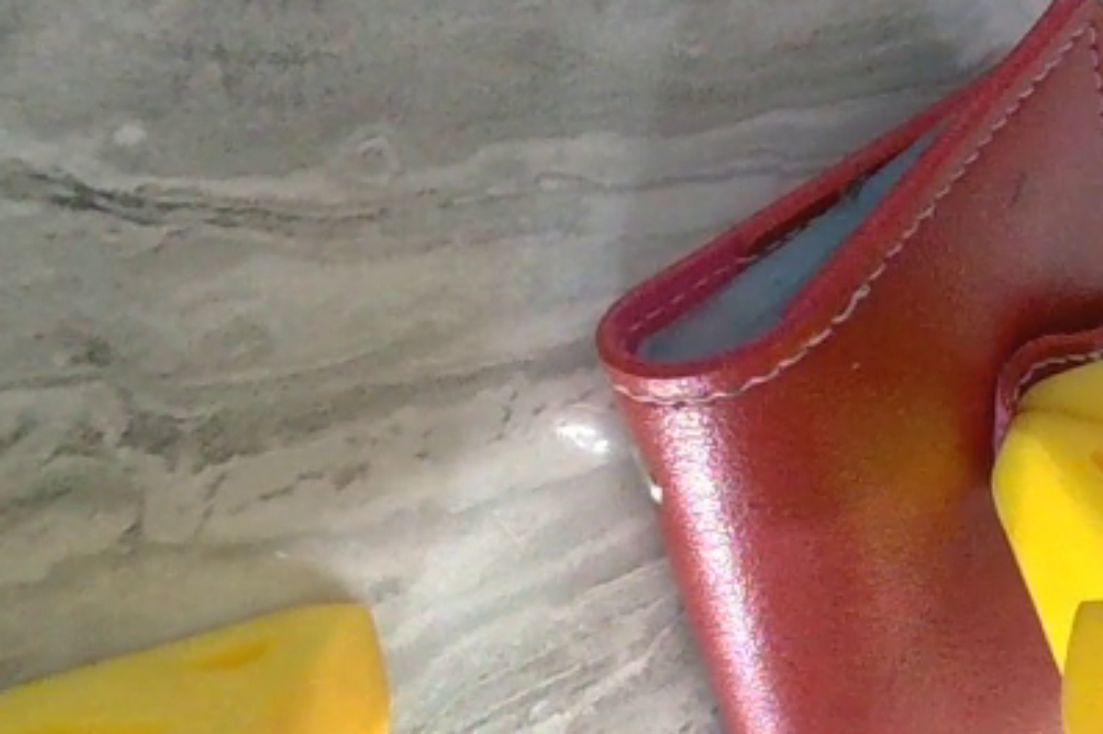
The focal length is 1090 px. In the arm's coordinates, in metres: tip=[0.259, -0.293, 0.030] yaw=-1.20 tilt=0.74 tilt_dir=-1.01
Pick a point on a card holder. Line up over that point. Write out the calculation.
Card holder: at (868, 530)
Spot straight below the gripper: (575, 558)
Gap right in the picture ~ 0.023 m
Gap up in the picture ~ 0.002 m
Picture right, in the arm's axes = (cos(yaw), sin(yaw)) = (cos(-1.20), sin(-1.20)) = (0.362, -0.932)
Picture up, in the arm's axes = (-sin(yaw), cos(yaw)) = (0.932, 0.362)
Move = gap right * picture right + gap up * picture up = 0.023 * (0.362, -0.932) + 0.002 * (0.932, 0.362) = (0.010, -0.021) m
Target = tip + move = (0.259, -0.293) + (0.010, -0.021) = (0.269, -0.314) m
Length of the move = sqrt(0.010**2 + (-0.021)**2) = 0.023 m
Lined up to begin with (within 0.02 m)? 0.023 >= 0.02, so no
